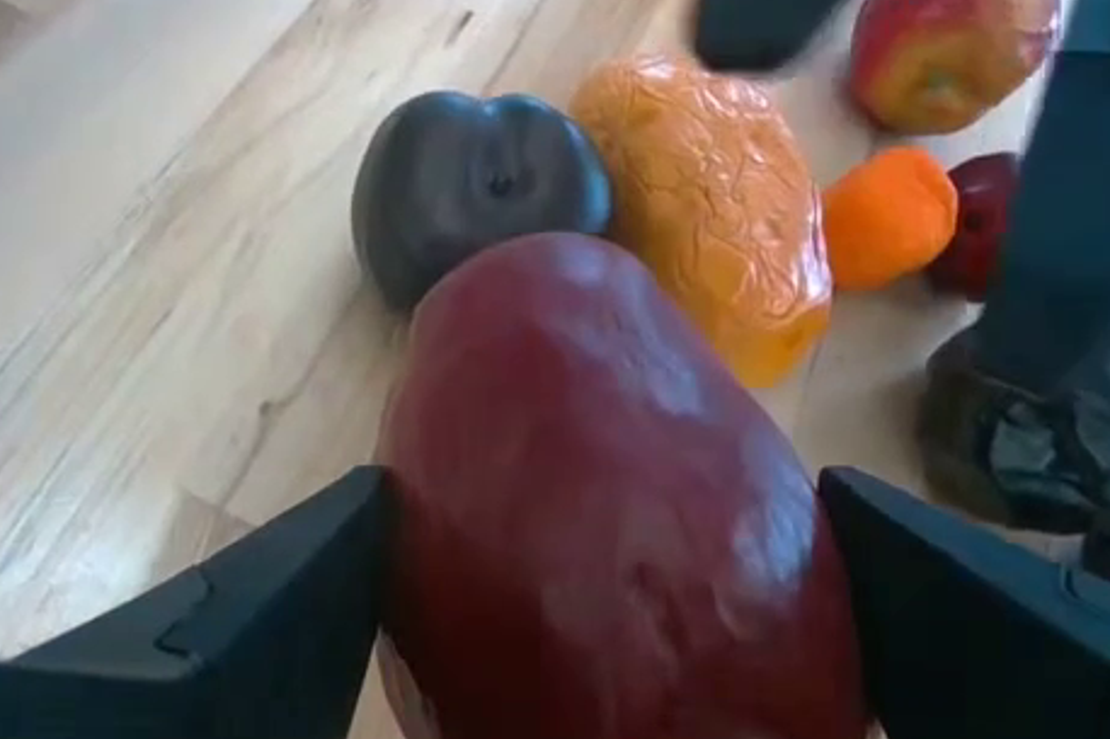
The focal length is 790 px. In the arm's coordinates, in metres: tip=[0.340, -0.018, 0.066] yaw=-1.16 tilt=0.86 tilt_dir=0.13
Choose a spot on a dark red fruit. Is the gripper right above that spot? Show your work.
Dark red fruit: at (614, 517)
Spot straight below the gripper: (618, 503)
Offset right in the picture ≈ -0.012 m
Offset up in the picture ≈ -0.010 m
Picture right, in the arm's axes = (cos(yaw), sin(yaw)) = (cos(-1.16), sin(-1.16)) = (0.399, -0.917)
Picture up, in the arm's axes = (-sin(yaw), cos(yaw)) = (0.917, 0.399)
Move = offset right * picture right + offset up * picture up = -0.012 * (0.399, -0.917) + (-0.010) * (0.917, 0.399) = (-0.014, 0.007) m
Target = tip + move = (0.340, -0.018) + (-0.014, 0.007) = (0.326, -0.011) m
Length of the move = sqrt((-0.014)^2 + 0.007^2) = 0.016 m
Lined up (within 0.02 m)? 0.016 < 0.02, so yes
